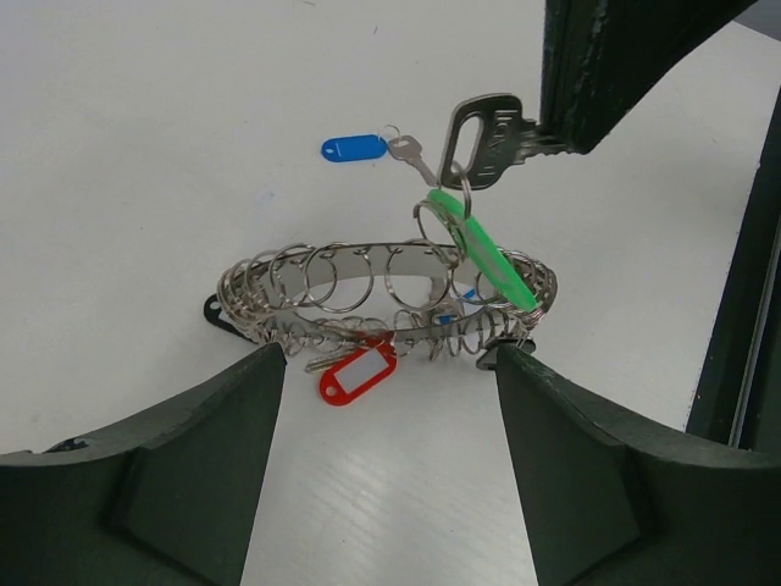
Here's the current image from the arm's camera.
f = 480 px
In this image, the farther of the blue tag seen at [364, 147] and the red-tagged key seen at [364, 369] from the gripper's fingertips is the blue tag.
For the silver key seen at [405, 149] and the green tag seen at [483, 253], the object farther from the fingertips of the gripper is the silver key.
